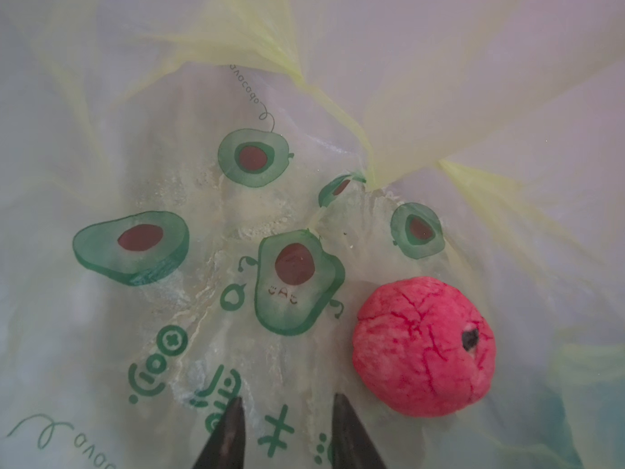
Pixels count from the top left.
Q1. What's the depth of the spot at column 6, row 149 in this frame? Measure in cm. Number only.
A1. 16.0

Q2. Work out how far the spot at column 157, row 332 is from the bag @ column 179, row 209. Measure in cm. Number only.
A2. 7.0

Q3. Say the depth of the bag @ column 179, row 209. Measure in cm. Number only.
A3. 18.5

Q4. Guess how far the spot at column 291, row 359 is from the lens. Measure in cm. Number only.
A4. 17.6

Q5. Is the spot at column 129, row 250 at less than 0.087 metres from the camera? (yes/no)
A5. No

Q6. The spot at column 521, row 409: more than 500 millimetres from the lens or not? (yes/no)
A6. No

